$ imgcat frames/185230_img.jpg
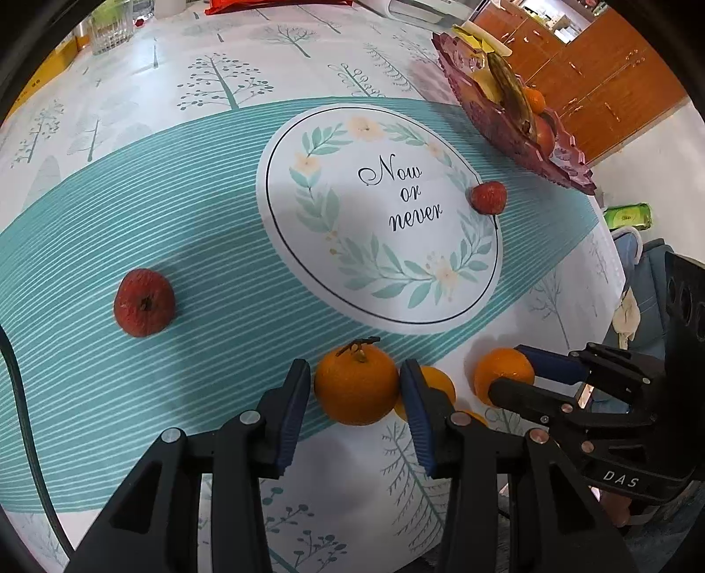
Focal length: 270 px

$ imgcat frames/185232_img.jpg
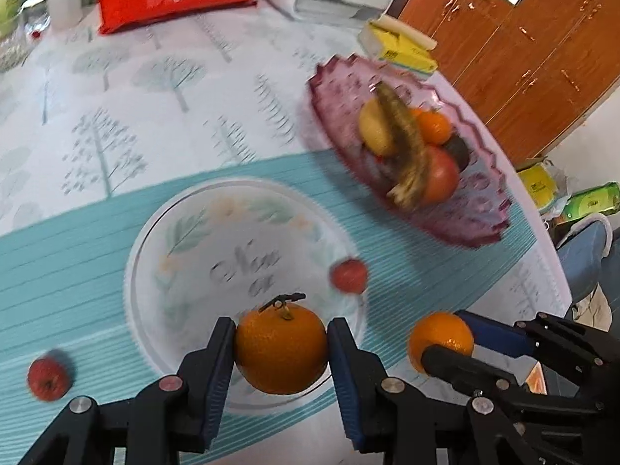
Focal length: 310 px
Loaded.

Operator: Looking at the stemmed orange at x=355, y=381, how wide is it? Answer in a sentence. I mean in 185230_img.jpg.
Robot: The breadth of the stemmed orange at x=355, y=381 is about 37 millimeters.
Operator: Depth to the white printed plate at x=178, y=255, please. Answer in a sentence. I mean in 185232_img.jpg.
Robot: The camera is separated from the white printed plate at x=178, y=255 by 236 millimeters.
